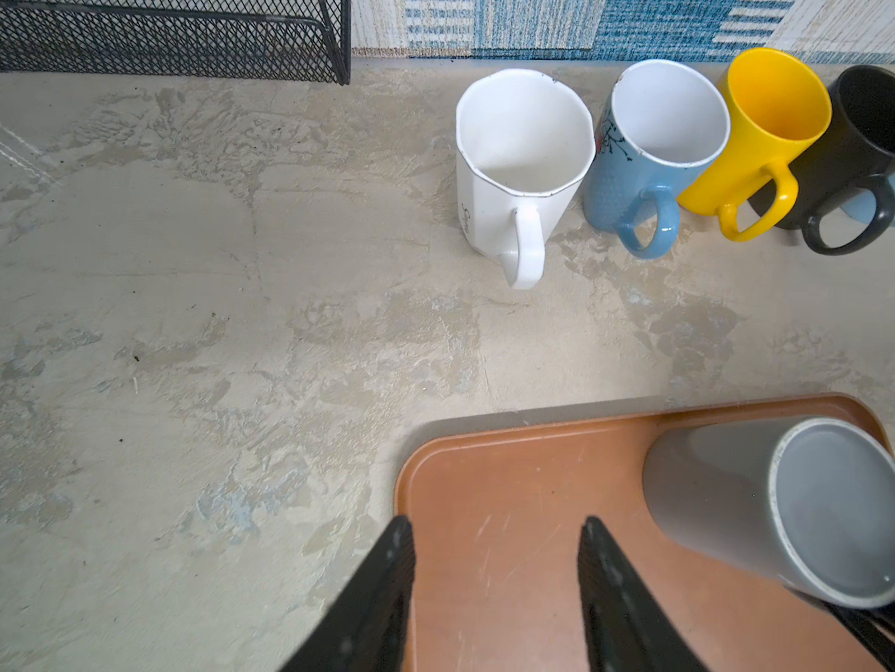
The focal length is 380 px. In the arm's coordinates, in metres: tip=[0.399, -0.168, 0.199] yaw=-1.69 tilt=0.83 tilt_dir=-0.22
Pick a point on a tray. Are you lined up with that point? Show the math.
Tray: at (497, 495)
Spot straight below the gripper: (469, 499)
Error right in the picture: about 0.019 m
Error up in the picture: about 0.001 m
Picture right, in the arm's axes = (cos(yaw), sin(yaw)) = (cos(-1.69), sin(-1.69)) = (-0.119, -0.993)
Picture up, in the arm's axes = (-sin(yaw), cos(yaw)) = (0.993, -0.119)
Move = error right * picture right + error up * picture up = 0.019 * (-0.119, -0.993) + 0.001 * (0.993, -0.119) = (-0.001, -0.019) m
New position = tip + move = (0.399, -0.168) + (-0.001, -0.019) = (0.398, -0.187) m
Length of the move = sqrt((-0.001)^2 + (-0.019)^2) = 0.019 m
Lined up (within 0.02 m)? 0.019 < 0.02, so yes
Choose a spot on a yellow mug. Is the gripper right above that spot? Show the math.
Yellow mug: at (776, 96)
Spot straight below the gripper: (469, 499)
Error right in the picture: about 0.235 m
Error up in the picture: about 0.274 m
Picture right, in the arm's axes = (cos(yaw), sin(yaw)) = (cos(-1.69), sin(-1.69)) = (-0.119, -0.993)
Picture up, in the arm's axes = (-sin(yaw), cos(yaw)) = (0.993, -0.119)
Move = error right * picture right + error up * picture up = 0.235 * (-0.119, -0.993) + 0.274 * (0.993, -0.119) = (0.244, -0.266) m
New position = tip + move = (0.399, -0.168) + (0.244, -0.266) = (0.643, -0.434) m
Length of the move = sqrt(0.244^2 + (-0.266)^2) = 0.361 m
Lined up (within 0.02 m)? 0.361 >= 0.02, so no
